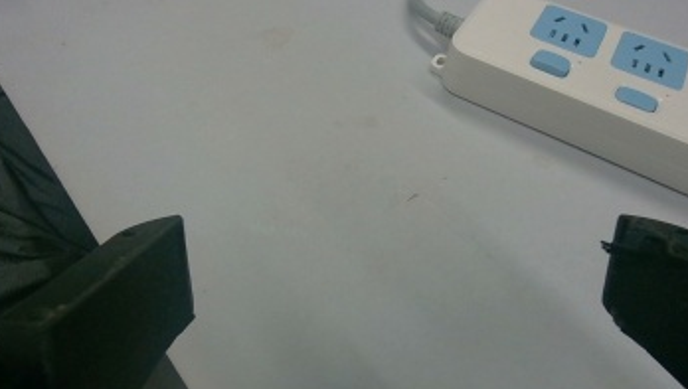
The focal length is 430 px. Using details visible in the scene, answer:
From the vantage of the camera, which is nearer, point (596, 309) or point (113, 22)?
point (596, 309)

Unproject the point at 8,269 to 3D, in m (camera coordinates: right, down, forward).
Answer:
(-0.211, 0.047, 0.275)

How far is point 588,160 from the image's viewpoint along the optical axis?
0.213 metres

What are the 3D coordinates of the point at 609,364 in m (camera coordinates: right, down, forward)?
(0.101, 0.065, 0.158)

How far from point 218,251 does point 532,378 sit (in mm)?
134

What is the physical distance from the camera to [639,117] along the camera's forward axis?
7.49 inches

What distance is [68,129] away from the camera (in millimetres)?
223

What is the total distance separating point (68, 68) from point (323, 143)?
0.156m

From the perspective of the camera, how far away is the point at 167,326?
0.082 metres

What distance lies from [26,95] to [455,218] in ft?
0.768

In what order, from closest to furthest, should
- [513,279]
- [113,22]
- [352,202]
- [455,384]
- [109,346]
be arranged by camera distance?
[109,346] → [455,384] → [513,279] → [352,202] → [113,22]

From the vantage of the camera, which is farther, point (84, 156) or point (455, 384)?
point (84, 156)

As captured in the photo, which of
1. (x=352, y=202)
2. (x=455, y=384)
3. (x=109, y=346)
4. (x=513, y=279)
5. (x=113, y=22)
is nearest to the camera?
(x=109, y=346)

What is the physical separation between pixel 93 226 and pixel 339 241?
108 mm

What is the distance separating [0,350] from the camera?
0.054 metres

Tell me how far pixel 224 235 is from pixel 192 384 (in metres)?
0.061

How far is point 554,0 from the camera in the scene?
290mm

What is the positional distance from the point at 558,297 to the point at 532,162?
0.071m

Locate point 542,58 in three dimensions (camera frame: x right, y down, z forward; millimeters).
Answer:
(97, -67, 207)

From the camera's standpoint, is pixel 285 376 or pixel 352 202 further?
pixel 352 202

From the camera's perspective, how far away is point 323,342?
0.534ft

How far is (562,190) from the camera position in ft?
0.666

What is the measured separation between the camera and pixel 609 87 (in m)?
0.200
